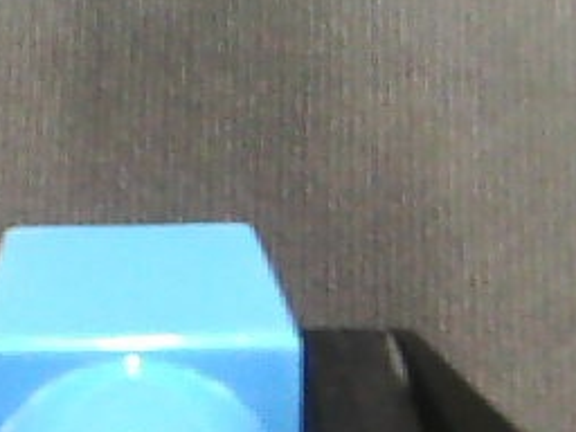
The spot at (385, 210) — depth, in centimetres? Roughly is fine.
Approximately 24 centimetres.

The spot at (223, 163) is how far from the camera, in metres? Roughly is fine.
The camera is 0.24 metres from the spot at (223, 163).

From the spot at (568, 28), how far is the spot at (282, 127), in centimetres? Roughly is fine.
Best guess: 7 centimetres.

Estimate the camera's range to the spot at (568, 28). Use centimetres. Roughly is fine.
The depth is 25 centimetres.

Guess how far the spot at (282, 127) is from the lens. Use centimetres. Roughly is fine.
The spot at (282, 127) sits about 24 centimetres away.

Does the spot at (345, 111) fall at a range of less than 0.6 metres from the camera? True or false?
True

